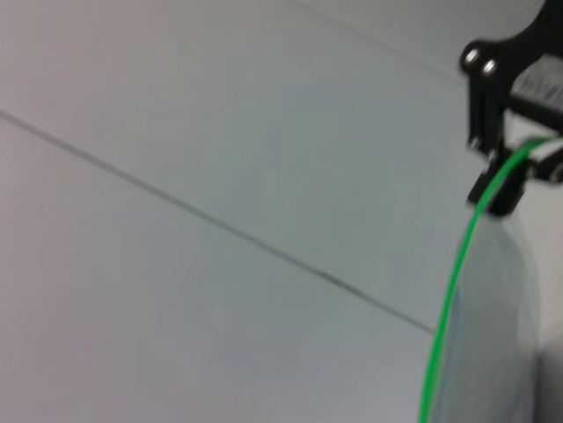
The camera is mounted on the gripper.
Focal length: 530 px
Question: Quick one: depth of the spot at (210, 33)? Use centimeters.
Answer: 62.1 cm

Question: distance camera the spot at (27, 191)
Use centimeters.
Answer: 46.0 cm

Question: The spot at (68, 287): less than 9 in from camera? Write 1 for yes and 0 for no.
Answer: 0

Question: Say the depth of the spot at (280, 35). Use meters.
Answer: 0.651 m

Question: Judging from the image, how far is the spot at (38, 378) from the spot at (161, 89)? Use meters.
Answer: 0.303 m

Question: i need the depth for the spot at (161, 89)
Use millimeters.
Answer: 558 mm

